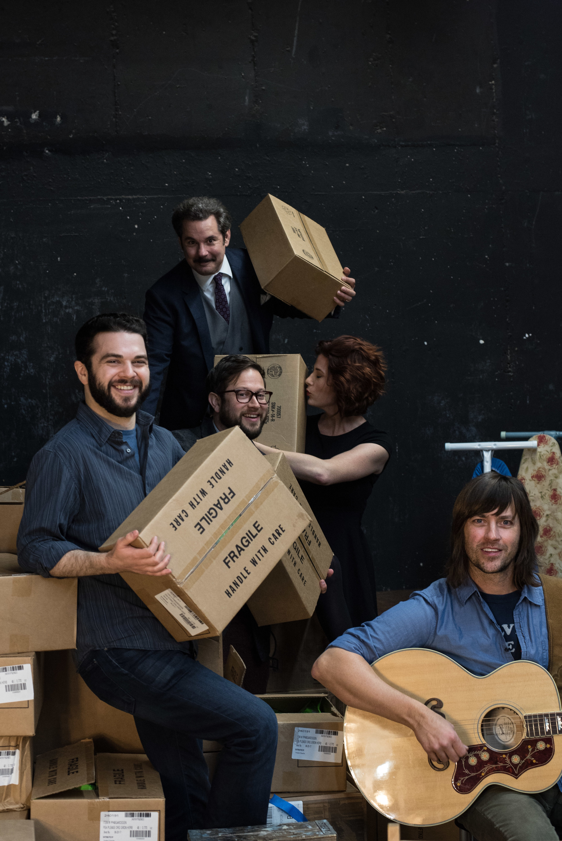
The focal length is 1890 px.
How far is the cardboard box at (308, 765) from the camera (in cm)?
532.3
